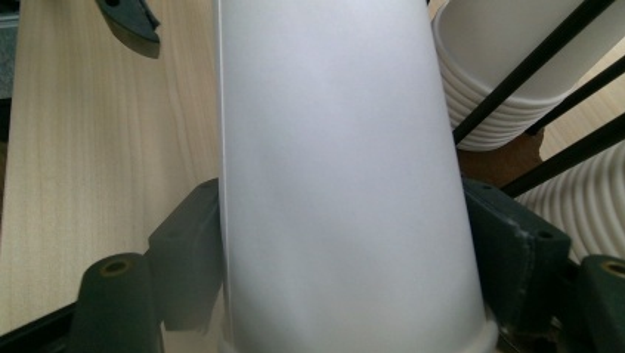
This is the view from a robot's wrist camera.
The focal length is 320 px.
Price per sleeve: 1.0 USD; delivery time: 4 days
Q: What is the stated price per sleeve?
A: The stated price per sleeve is 1.0 USD.
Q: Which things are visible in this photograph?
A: The photograph shows white cups, dark gripper fingers, black bars and a light wood-grained surface.
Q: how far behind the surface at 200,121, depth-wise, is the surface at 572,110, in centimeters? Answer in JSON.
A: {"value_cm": 4}
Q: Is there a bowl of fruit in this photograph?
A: No, there is no bowl of fruit in the photograph.
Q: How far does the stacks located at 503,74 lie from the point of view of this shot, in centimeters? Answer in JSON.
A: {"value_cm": 13}
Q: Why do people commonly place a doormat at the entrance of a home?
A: A doormat allows people to wipe dirt and moisture from their shoes before entering.
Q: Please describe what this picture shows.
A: The picture shows a white cup between two dark gripper fingers above a light wooden surface, with stacked white cups and black bars to the right.
